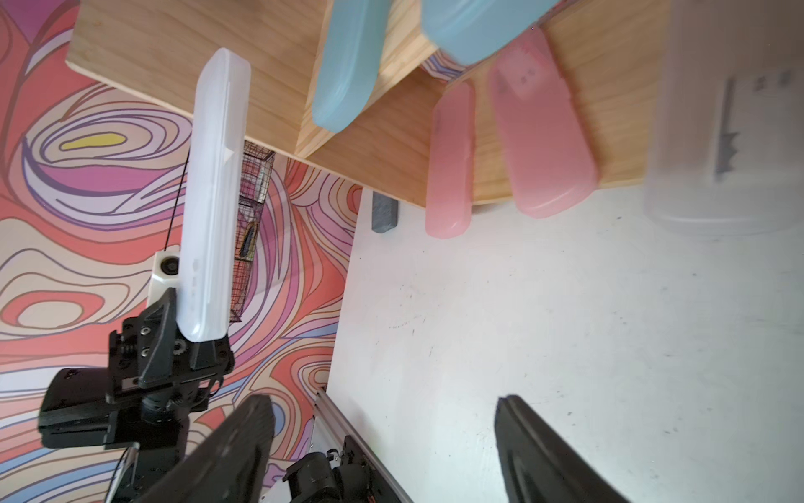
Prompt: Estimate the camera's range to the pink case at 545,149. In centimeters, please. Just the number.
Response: 29.1

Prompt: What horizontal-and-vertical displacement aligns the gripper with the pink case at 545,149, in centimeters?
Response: right: 16.1 and up: 4.6

